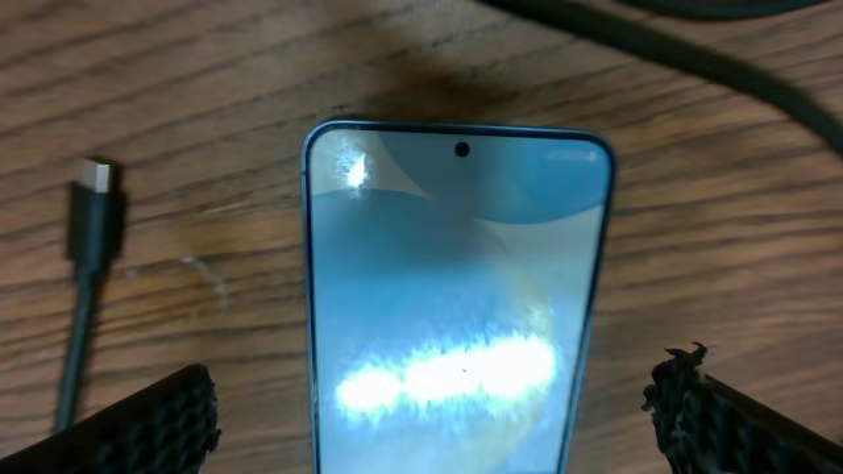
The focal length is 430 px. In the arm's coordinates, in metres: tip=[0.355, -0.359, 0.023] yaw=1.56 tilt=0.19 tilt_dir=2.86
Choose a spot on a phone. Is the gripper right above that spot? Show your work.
Phone: at (455, 303)
Going straight down, the gripper lands at: (415, 340)
Gap right in the image ≈ 0.010 m
Gap up in the image ≈ 0.011 m
Image right, in the arm's axes = (cos(yaw), sin(yaw)) = (cos(1.56), sin(1.56)) = (0.011, 1.000)
Image up, in the arm's axes = (-sin(yaw), cos(yaw)) = (-1.000, 0.011)
Move = gap right × image right + gap up × image up = 0.010 × (0.011, 1.000) + 0.011 × (-1.000, 0.011) = (-0.011, 0.010) m
Target = tip + move = (0.355, -0.359) + (-0.011, 0.010) = (0.344, -0.349) m
Length of the move = √((-0.011)² + 0.010²) = 0.015 m
Lined up (within 0.02 m)? 0.015 < 0.02, so yes
